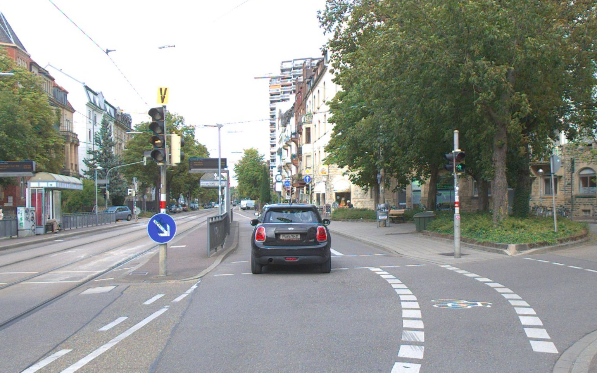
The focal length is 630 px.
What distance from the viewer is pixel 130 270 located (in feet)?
47.9

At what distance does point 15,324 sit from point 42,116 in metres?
54.4

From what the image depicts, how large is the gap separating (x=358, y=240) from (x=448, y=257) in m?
9.83

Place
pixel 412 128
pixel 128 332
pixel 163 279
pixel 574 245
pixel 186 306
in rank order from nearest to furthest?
1. pixel 128 332
2. pixel 186 306
3. pixel 163 279
4. pixel 574 245
5. pixel 412 128

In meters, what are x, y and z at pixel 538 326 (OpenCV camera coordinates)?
(2.97, 1.66, 7.73)

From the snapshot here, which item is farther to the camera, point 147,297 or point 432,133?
point 432,133

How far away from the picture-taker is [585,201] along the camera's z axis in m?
48.4

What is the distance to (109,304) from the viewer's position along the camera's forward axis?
9548 mm

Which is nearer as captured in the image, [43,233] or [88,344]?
[88,344]

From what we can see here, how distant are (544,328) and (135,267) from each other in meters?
10.1

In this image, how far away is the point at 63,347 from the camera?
6.56 m

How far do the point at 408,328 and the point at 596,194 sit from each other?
4535cm

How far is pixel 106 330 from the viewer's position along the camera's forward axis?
7569mm

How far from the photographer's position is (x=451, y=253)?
18.4m

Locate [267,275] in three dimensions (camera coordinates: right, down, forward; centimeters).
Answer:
(-63, 174, 1278)

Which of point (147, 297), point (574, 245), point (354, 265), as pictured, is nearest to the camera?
point (147, 297)

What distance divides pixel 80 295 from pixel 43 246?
598 inches

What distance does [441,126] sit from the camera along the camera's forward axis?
2417 cm

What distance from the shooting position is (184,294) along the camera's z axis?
1032 cm

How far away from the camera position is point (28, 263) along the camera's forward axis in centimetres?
1728

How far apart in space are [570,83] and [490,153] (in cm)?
712

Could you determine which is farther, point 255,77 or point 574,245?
point 255,77

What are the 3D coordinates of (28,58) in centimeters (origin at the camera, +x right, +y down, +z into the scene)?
(-2889, -1301, 6736)
